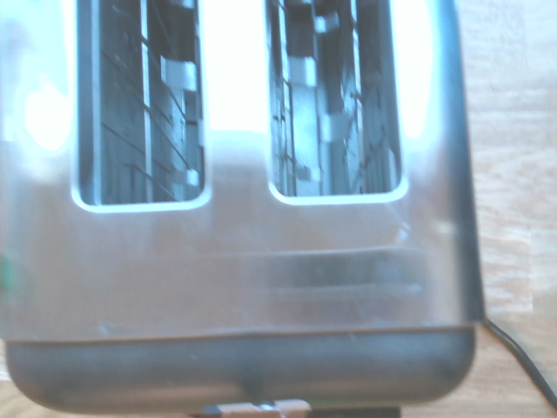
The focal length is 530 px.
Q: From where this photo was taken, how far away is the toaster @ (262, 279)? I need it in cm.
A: 14.7
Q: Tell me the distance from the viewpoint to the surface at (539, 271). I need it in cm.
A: 32.8
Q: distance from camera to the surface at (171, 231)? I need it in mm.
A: 149
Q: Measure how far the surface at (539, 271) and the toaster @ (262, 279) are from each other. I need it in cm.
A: 24.5
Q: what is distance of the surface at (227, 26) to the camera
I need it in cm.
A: 15.6
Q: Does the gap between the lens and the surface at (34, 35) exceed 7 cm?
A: Yes.
